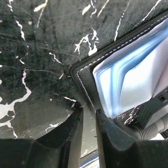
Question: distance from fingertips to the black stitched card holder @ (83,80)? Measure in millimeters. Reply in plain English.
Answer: 46 millimetres, roughly.

